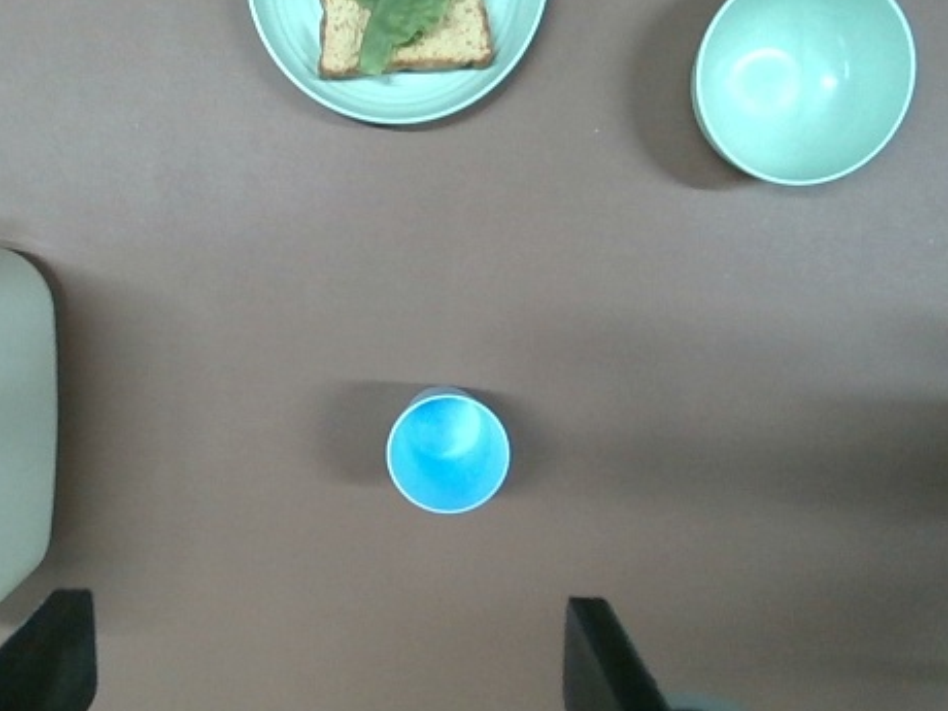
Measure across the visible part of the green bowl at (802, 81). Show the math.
Actual size ≈ 13.3 cm
Opposite edges: (703, 39), (906, 107)
Size in pixels = √((906 - 703)² + (107 - 39)²) = 214 px
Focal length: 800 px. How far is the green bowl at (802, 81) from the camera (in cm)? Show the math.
Distance = focal length × actual size / size in pixels = 800 × 13.3 / 214 = 49.7 cm
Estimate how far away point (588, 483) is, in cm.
58.9
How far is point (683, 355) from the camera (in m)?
0.57
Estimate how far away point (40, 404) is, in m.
0.54
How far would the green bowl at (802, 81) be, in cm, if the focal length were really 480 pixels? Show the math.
Distance = focal length × actual size / size in pixels = 480 × 13.3 / 214 = 29.8 cm
